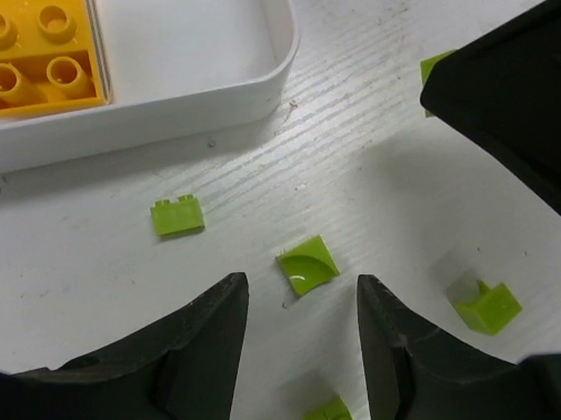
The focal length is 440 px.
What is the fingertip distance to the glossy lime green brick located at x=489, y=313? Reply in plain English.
The Euclidean distance from the gripper fingertips to the glossy lime green brick located at x=489, y=313 is 6.6cm.
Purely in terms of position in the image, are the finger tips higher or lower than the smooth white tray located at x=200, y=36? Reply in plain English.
The finger tips are lower in the image.
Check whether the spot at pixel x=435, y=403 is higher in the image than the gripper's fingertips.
No.
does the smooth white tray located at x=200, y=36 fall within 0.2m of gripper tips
yes
